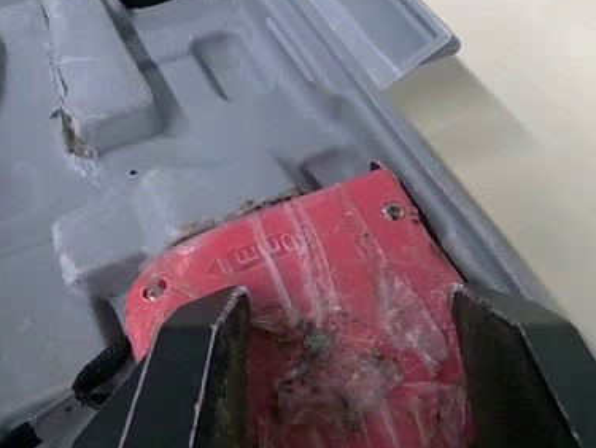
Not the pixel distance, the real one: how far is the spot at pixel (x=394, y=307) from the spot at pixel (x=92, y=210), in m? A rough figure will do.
Approx. 0.06 m
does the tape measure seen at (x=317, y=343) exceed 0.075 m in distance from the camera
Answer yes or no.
Yes
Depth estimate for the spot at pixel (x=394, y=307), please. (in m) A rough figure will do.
Approx. 0.11 m
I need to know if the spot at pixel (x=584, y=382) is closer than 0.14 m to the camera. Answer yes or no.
Yes
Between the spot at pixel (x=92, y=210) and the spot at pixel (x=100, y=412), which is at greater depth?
The spot at pixel (x=92, y=210)
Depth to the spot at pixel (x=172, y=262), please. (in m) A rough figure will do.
Approx. 0.11 m
